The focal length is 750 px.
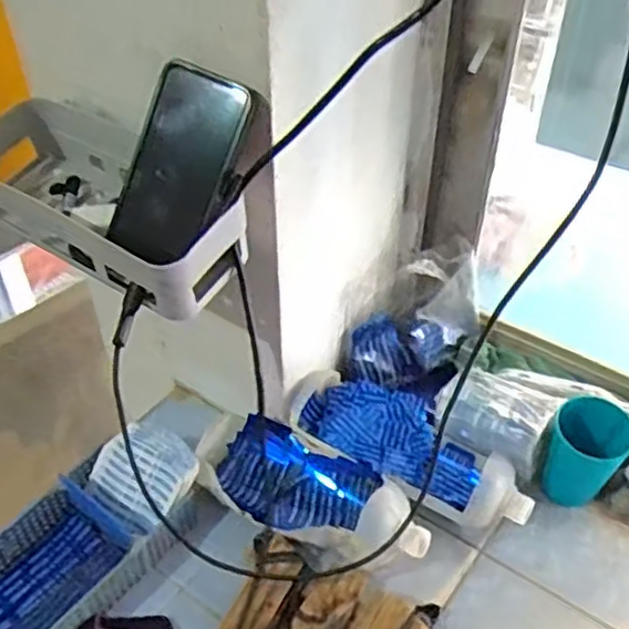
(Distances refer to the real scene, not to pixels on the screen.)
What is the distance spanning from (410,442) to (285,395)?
13.9 centimetres

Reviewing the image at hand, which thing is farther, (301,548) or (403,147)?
(403,147)

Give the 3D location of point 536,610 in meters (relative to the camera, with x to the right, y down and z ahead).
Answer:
(0.201, 0.270, 0.687)

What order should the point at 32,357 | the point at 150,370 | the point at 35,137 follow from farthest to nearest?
the point at 32,357 > the point at 150,370 > the point at 35,137

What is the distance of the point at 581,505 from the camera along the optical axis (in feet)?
2.488

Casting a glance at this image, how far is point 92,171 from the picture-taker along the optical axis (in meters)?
0.708

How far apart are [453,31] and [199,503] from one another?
516 millimetres

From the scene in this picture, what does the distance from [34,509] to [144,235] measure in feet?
1.022

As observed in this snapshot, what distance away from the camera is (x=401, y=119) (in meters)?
0.753

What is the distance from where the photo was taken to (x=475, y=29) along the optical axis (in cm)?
71.3

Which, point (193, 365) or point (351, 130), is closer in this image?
point (351, 130)

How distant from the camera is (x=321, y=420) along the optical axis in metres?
0.823

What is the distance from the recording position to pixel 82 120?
2.219 ft

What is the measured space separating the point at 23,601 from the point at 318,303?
404mm

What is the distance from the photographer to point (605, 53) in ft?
2.267

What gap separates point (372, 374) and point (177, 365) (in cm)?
24.7

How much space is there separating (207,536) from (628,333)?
1.536 ft

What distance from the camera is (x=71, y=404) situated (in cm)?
106.8

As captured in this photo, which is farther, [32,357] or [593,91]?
[32,357]

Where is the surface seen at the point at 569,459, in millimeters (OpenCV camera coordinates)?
(244, 140, 734)

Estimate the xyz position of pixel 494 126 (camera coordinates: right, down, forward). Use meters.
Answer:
(0.176, -0.184, 0.764)

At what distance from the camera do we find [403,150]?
2.576ft

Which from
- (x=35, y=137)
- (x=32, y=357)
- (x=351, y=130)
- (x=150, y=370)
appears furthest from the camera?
(x=32, y=357)
